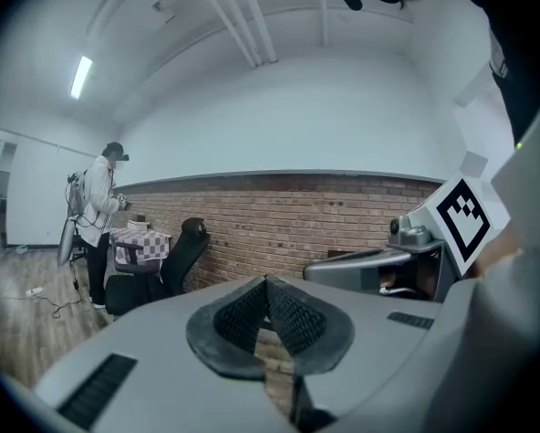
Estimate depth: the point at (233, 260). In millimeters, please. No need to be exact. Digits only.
1227
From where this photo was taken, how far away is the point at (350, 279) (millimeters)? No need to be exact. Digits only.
112
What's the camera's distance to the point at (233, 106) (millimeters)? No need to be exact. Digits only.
1118
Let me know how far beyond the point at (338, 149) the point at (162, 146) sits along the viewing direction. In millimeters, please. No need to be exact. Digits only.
514
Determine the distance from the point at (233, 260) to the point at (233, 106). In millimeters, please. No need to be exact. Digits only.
1517
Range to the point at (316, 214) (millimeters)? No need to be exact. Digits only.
1055
